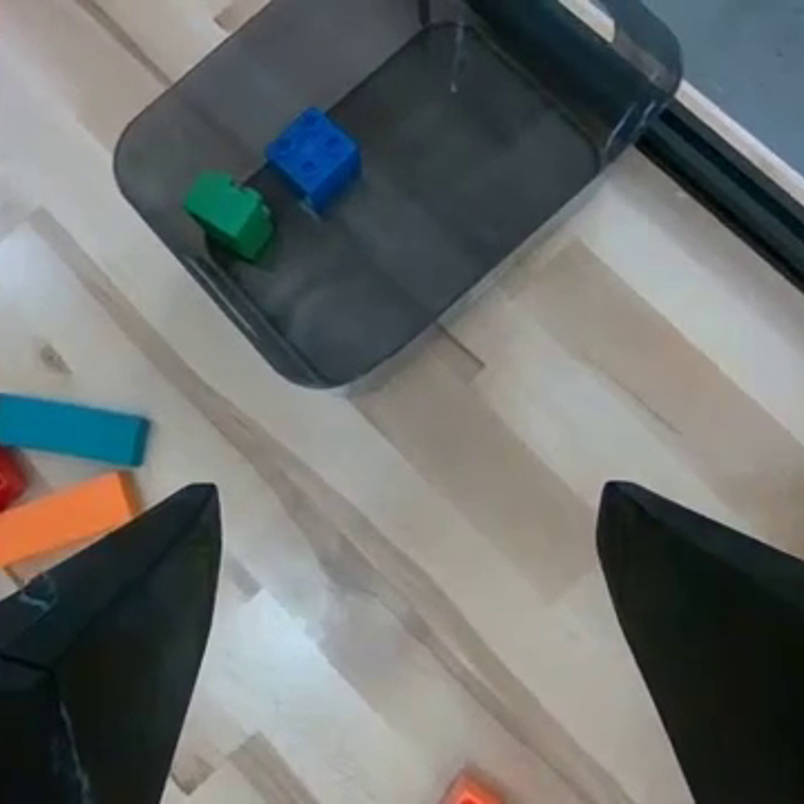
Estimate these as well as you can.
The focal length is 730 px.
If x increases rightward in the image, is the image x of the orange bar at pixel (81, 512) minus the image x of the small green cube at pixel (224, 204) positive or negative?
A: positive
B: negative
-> B
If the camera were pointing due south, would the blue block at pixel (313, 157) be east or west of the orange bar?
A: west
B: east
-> A
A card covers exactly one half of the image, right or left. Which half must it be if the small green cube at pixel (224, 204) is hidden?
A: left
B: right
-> A
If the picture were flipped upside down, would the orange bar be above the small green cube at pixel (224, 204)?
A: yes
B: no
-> A
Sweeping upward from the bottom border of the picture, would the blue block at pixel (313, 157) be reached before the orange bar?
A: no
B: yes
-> A
